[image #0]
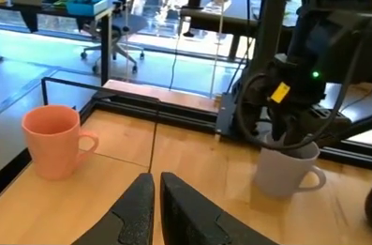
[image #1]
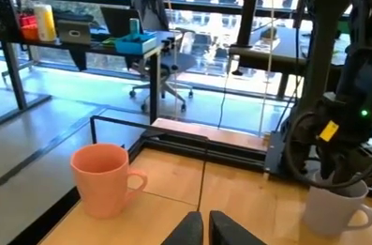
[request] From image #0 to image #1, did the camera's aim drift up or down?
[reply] up
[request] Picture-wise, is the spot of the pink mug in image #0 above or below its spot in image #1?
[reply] above
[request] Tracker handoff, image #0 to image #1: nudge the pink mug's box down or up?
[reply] down
